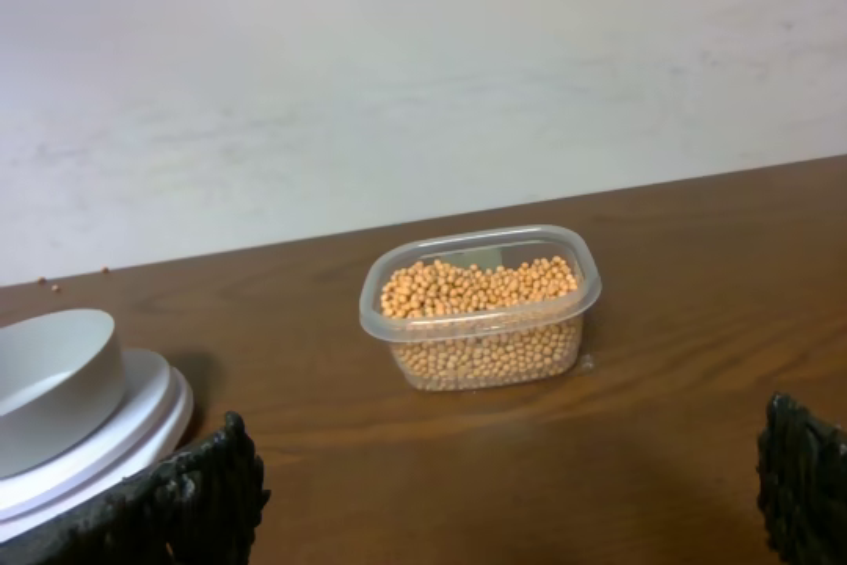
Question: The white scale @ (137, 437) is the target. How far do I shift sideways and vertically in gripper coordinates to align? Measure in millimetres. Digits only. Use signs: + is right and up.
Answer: -223, -147

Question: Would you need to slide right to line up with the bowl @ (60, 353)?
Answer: no

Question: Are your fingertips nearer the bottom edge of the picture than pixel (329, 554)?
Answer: no

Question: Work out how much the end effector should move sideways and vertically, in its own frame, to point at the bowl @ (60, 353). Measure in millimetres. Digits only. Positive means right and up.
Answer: -309, -123

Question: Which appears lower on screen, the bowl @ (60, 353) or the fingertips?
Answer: the fingertips

